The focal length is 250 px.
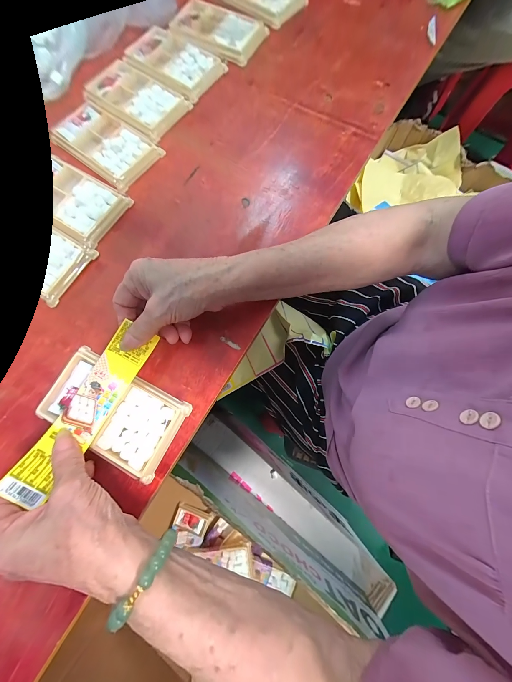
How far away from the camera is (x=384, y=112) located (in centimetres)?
33.4

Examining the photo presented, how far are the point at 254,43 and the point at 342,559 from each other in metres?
0.933

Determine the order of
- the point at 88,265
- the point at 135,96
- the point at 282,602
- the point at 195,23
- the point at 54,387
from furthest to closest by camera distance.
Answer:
the point at 195,23 → the point at 135,96 → the point at 88,265 → the point at 54,387 → the point at 282,602

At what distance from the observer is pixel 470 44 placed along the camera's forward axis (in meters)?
0.609

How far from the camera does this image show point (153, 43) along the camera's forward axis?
14.09 inches

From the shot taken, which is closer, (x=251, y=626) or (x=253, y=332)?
(x=251, y=626)

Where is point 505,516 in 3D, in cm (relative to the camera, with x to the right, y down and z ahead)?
(14.3, 10.1, 14.4)

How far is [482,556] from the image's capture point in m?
0.150

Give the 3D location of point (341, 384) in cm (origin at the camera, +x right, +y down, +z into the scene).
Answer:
(10.6, 5.4, 31.2)

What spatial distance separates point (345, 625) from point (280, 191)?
550mm

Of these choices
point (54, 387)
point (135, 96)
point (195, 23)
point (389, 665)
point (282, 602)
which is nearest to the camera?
point (389, 665)

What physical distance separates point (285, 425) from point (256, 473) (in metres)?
0.215

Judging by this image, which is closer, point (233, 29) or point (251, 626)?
point (251, 626)

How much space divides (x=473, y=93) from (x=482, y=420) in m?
1.129

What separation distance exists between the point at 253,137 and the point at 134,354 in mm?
316

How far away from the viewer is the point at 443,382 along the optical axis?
0.220 metres

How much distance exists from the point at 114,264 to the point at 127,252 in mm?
21

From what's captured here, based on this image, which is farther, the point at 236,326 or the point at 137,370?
the point at 236,326

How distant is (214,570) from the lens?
205mm

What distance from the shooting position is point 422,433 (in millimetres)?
208

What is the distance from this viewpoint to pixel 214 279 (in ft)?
0.676

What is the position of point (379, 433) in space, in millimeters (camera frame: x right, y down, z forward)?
(116, 87, 236)

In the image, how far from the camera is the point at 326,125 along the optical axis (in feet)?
1.097
